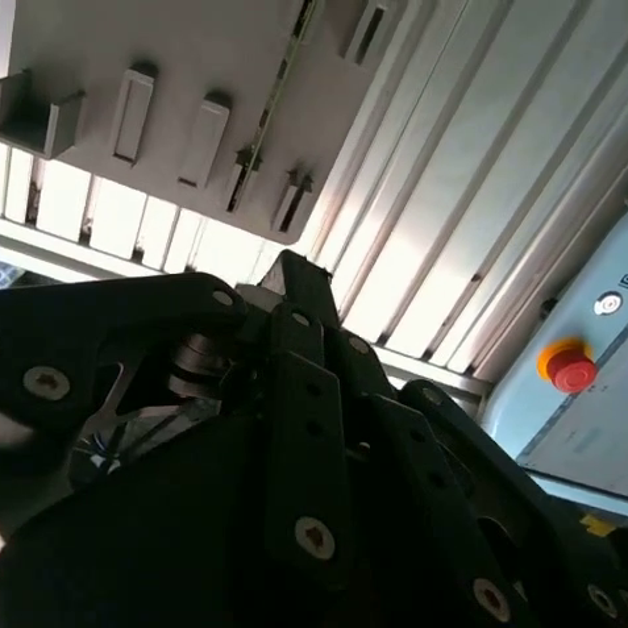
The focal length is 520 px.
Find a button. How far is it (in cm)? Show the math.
Location: (570, 369)
Edges: (558, 353), (585, 389)
Apparent size = √((585 − 558)² + (389 − 353)²) = 45 px
Physical size ≈ 3.0 cm
Distance = focal length × physical size ÷ apparent size = 520 × 3.0 ÷ 45 = 34.7 cm
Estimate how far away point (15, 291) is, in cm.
8.7
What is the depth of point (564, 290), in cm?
36.3
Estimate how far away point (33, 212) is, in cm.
37.4
